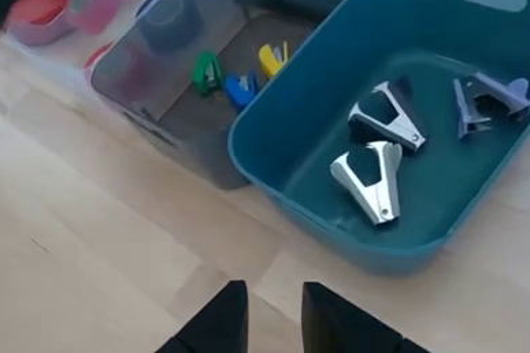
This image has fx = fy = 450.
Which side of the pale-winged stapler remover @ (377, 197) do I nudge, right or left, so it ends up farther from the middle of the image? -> Left
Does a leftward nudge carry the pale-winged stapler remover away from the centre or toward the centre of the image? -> Toward the centre
